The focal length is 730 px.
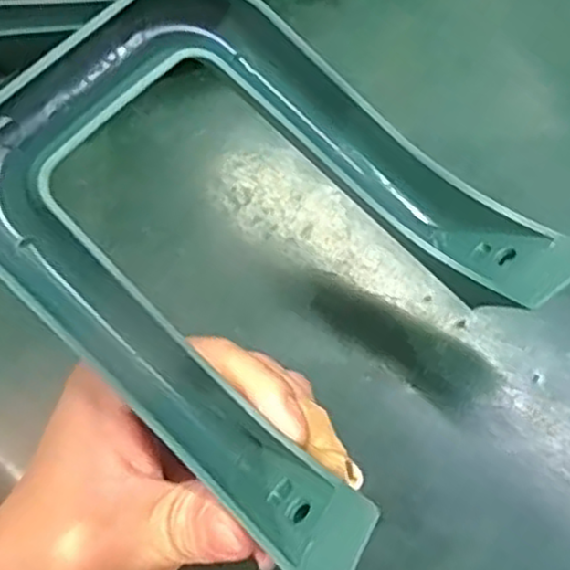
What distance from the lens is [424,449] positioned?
1.040ft

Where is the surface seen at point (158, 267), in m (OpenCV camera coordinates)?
(-0.058, -0.009, 0.361)

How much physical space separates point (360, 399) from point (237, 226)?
0.337ft

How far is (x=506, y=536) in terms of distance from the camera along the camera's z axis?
11.77 inches

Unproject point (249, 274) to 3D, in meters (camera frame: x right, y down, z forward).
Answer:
(-0.015, -0.005, 0.352)

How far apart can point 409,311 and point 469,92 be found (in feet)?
0.39

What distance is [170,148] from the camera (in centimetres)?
37.8

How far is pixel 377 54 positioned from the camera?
0.37 metres

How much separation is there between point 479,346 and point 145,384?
0.536 feet

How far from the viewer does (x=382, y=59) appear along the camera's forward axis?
0.37 meters

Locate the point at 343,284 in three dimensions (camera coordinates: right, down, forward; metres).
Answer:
(0.029, 0.000, 0.344)

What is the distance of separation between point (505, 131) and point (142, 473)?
0.771ft

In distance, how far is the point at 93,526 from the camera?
22.0cm

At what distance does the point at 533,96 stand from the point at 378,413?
0.18m

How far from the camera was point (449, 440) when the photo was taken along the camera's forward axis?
316 millimetres

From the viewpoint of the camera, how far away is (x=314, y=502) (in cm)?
20.3

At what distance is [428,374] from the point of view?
326mm
